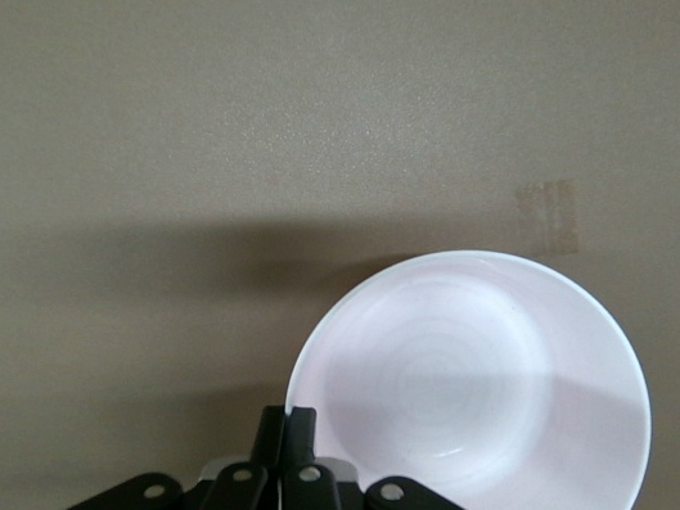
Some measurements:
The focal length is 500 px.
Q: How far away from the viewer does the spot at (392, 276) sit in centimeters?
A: around 18.4 centimetres
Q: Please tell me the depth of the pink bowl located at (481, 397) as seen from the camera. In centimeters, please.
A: around 19.7 centimetres
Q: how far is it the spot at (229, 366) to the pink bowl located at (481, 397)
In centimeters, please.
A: around 9.9 centimetres
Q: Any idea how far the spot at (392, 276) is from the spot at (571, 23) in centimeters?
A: around 11.2 centimetres
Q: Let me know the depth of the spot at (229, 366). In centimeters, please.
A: around 19.6 centimetres
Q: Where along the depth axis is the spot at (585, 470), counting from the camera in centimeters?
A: around 17.0 centimetres
